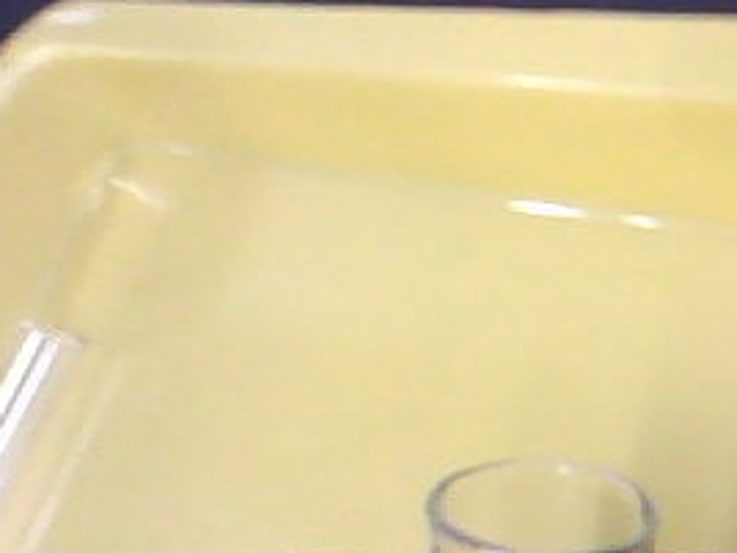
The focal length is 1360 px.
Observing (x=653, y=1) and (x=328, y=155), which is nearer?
(x=653, y=1)

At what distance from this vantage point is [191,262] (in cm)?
31.9

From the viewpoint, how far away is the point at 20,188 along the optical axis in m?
0.338

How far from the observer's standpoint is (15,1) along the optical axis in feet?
1.387

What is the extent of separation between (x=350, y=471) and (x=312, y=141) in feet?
0.251

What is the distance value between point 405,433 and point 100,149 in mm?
129

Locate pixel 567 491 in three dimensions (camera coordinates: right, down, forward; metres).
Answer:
(0.018, 0.019, 0.119)

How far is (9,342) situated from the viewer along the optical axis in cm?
33.7

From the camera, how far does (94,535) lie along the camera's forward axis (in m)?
0.306

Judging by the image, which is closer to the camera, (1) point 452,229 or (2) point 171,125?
(1) point 452,229

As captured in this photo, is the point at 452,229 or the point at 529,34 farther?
the point at 452,229

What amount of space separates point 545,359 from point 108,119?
15.0 cm

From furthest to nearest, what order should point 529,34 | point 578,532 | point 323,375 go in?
1. point 323,375
2. point 529,34
3. point 578,532

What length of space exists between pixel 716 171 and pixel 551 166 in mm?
38

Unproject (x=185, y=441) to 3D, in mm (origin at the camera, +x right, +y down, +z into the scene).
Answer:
(-39, 36, 298)

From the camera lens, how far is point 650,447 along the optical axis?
0.217 m

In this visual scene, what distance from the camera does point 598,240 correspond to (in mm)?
239

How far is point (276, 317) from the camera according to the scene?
0.292 metres

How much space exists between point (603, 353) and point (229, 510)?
92 millimetres

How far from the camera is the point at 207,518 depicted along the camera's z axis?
0.284m

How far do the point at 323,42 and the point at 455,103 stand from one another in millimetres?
33

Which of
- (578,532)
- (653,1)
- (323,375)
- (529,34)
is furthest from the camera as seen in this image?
(323,375)

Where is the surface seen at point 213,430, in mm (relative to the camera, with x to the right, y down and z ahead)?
(-33, 33, 293)
